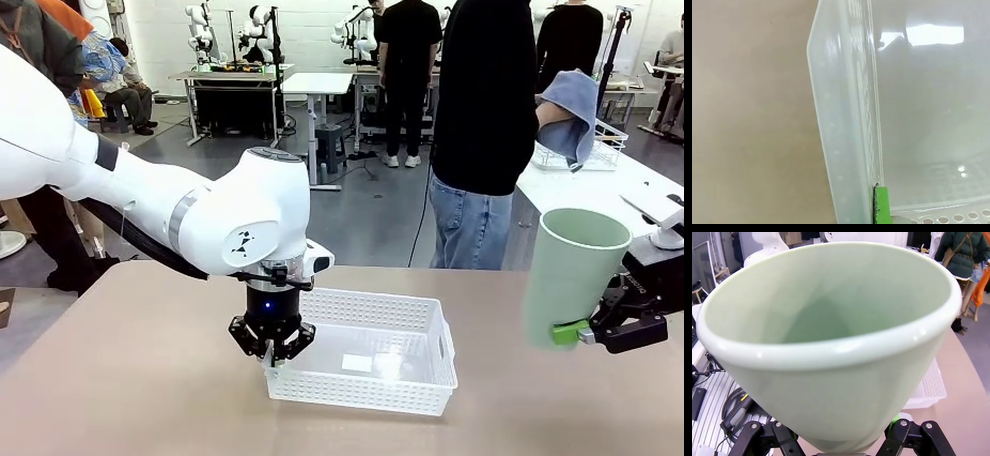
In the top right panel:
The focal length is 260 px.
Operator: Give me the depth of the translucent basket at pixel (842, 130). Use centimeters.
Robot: Close to 8.4 cm.
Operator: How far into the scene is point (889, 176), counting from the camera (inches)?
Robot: Maybe 7.6 in.
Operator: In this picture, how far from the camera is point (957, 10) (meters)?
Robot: It's 0.145 m away.
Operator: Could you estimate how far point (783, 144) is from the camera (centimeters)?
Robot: Somewhere near 19.7 cm.
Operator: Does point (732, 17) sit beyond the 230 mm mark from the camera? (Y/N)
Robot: N.
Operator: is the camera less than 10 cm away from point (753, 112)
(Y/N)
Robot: N.
